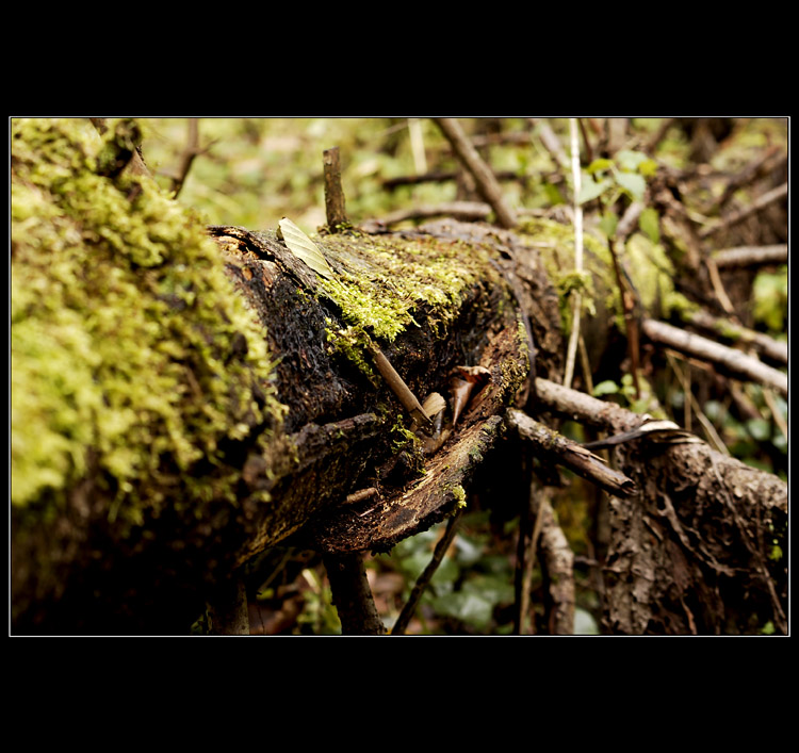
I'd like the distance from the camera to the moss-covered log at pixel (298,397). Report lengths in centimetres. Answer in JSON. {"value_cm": 69.6}
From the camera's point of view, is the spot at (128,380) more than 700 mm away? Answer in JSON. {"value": false}
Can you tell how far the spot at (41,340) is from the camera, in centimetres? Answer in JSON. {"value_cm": 56.3}
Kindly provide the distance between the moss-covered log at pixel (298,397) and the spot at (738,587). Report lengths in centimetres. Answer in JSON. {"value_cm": 61.1}
